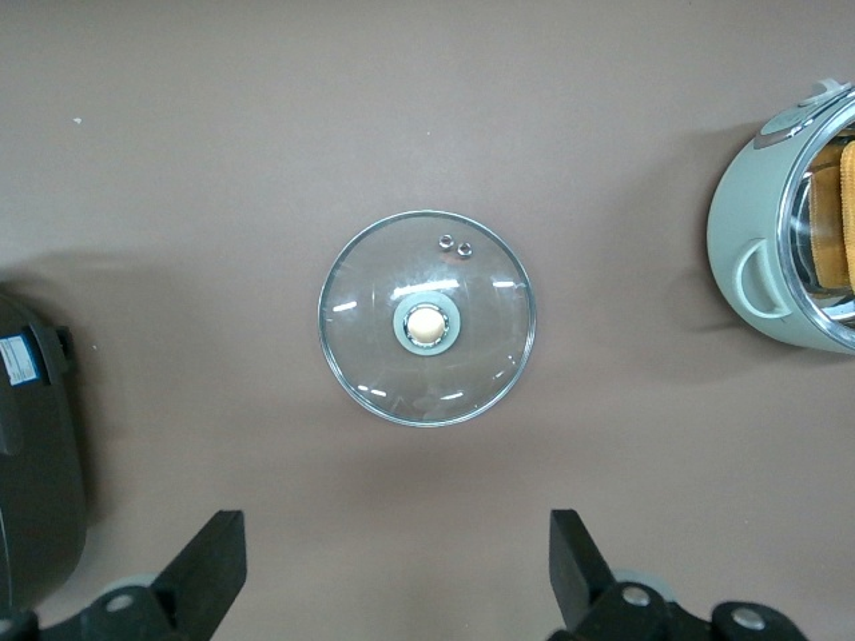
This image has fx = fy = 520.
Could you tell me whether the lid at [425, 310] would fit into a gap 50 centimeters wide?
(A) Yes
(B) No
A

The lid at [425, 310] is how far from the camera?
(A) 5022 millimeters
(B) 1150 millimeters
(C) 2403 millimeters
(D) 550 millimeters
D

